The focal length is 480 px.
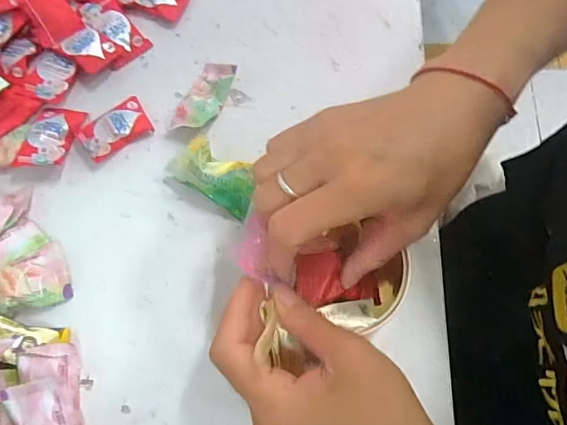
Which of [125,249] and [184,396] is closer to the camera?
[184,396]

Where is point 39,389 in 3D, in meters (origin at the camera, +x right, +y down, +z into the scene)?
(-0.138, 0.100, 0.269)

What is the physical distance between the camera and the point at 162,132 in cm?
35.5

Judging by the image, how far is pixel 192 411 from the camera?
0.963ft

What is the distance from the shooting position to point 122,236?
33.3cm

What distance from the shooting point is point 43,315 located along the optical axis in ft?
1.033

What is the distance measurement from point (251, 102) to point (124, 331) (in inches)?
7.41

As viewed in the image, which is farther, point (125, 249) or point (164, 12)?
point (164, 12)

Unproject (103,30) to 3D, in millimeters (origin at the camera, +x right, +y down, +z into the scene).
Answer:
(-142, -144, 377)

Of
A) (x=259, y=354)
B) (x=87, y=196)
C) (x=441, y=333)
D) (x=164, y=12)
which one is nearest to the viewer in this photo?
(x=259, y=354)

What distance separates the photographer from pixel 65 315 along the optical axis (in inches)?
12.39

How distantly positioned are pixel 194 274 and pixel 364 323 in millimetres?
121

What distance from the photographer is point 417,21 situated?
387 millimetres

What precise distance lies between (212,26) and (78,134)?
5.46 inches

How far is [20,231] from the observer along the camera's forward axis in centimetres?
32.5

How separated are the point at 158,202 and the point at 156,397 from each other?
12.9 cm

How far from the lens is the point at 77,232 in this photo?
0.333m

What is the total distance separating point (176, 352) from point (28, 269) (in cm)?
11.0

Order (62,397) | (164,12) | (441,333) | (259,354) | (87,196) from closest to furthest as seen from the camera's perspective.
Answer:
(259,354) → (62,397) → (441,333) → (87,196) → (164,12)

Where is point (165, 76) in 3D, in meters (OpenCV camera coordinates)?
(-0.092, -0.107, 0.373)

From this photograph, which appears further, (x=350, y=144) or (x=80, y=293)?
(x=80, y=293)

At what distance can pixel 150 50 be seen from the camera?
1.254 ft

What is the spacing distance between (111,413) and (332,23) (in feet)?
1.069
